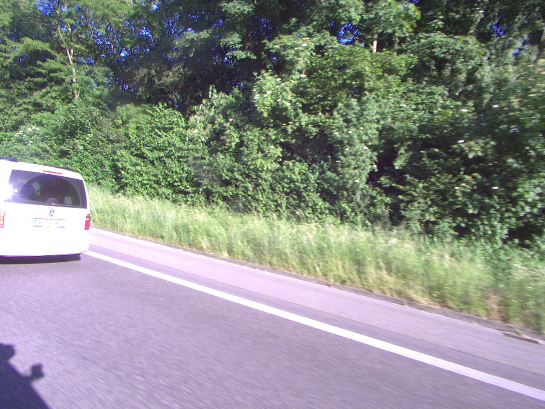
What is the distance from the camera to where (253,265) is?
9144mm

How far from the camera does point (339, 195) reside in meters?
12.0

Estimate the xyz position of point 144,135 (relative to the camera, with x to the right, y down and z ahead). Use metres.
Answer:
(-6.84, -3.55, 18.19)

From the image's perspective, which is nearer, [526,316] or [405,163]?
[526,316]

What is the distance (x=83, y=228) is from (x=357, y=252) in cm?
607

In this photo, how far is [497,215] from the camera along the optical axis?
9.42 meters

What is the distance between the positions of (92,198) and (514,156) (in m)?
10.8

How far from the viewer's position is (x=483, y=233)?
9639mm

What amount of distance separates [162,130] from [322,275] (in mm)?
13220

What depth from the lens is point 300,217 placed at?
42.2 ft

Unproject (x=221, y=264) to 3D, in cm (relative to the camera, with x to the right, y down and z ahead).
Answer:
(-138, 156, 905)

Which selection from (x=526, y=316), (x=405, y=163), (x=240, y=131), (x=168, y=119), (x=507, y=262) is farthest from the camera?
(x=168, y=119)

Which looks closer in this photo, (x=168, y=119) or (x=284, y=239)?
(x=284, y=239)

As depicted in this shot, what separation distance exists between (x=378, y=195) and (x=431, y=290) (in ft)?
15.9

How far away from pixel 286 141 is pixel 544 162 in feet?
27.0

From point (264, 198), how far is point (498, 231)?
787cm

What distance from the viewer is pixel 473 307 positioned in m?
6.42

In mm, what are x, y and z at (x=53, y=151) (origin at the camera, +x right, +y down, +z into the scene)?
(-15251, -3534, 23711)

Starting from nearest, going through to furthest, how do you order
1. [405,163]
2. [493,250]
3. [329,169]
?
1. [493,250]
2. [405,163]
3. [329,169]

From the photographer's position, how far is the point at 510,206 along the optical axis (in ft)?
30.7

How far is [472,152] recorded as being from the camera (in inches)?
381

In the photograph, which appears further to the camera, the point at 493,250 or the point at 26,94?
the point at 26,94

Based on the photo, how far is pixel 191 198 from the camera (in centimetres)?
1750
